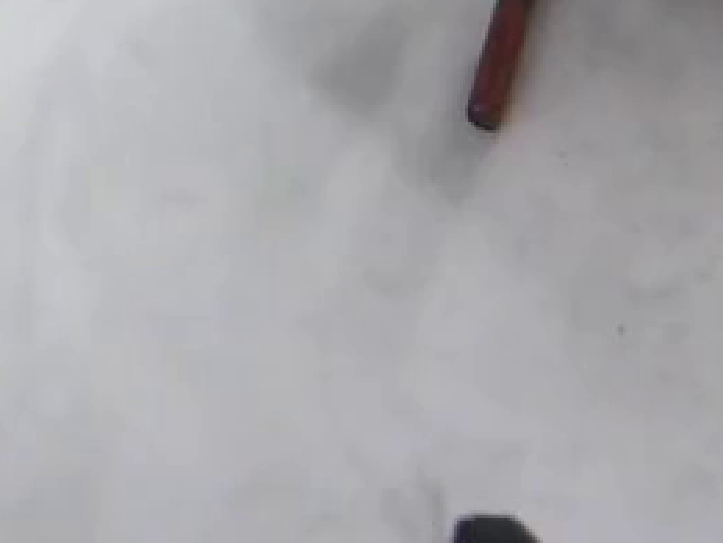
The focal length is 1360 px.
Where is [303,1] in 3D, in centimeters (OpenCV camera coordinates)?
(-1.5, -7.2, 36.3)

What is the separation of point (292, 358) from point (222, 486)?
36 millimetres

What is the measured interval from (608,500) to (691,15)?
0.110 m

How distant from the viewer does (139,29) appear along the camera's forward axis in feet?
1.265

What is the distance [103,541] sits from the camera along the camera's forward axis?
351 millimetres

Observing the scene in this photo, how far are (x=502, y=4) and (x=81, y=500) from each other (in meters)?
0.166

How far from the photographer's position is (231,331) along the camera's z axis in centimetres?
35.0

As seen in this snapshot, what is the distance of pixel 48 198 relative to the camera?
386 mm

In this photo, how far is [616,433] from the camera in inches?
12.12

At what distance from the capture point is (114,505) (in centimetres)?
35.2

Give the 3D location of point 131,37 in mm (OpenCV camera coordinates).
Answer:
(-66, -67, 386)

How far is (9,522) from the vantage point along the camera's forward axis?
1.196 feet

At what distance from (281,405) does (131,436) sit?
0.144 ft

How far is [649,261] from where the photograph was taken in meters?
0.313

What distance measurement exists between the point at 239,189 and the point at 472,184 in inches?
2.49

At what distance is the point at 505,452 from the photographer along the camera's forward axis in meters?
0.316

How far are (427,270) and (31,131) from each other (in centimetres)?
13.5

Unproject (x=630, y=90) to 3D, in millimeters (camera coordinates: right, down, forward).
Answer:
(61, -42, 322)
